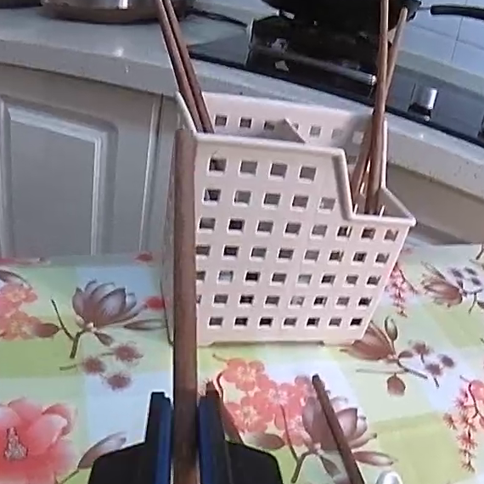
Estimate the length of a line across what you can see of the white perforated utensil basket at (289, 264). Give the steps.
Physical size ≈ 15.9 cm
Opposite edges: (303, 105), (306, 341)
Apparent size = √((306 - 303)² + (341 - 105)²) = 236 px
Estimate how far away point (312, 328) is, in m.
0.347
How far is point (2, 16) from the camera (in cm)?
91.4
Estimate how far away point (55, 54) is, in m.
0.682
